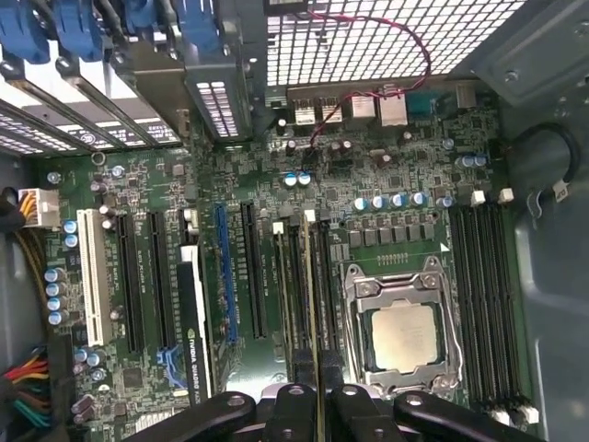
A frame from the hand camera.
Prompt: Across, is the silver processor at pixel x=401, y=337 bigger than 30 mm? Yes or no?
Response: Yes.

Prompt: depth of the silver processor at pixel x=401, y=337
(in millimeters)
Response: 244 mm.

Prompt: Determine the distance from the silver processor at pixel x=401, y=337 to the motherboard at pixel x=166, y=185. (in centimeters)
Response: 18.8 cm.

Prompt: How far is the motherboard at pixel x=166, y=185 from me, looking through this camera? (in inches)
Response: 9.6 in.

